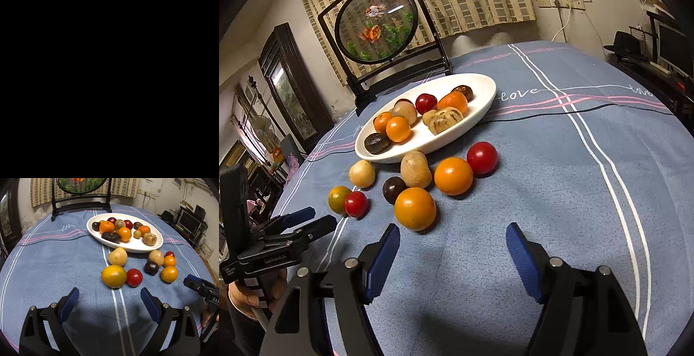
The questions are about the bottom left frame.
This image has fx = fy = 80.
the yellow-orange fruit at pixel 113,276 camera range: 12.5 centimetres
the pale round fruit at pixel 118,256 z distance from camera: 15.4 centimetres
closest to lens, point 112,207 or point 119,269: Point 119,269
